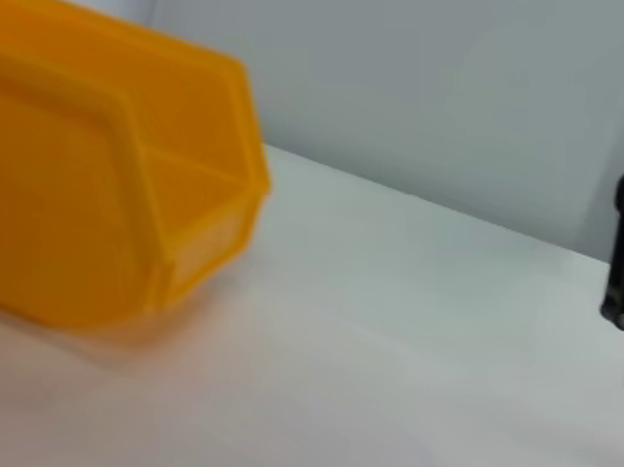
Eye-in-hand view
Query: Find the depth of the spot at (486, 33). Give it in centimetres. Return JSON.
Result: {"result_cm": 84.3}
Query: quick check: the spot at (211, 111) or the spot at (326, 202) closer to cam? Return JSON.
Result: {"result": "spot at (211, 111)"}
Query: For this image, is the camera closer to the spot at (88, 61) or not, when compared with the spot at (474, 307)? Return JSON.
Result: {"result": true}
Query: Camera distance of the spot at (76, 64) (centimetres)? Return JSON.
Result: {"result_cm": 56.8}
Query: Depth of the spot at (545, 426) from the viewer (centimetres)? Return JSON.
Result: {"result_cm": 53.2}
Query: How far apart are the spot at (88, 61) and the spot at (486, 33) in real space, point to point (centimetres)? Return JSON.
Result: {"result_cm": 38.8}
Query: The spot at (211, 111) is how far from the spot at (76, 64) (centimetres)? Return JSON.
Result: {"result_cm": 8.1}
